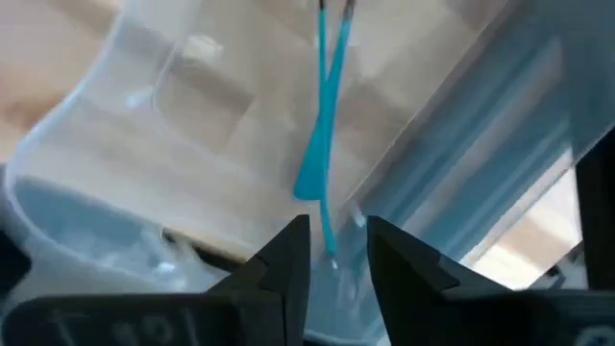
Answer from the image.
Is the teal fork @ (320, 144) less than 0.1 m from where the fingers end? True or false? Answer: True.
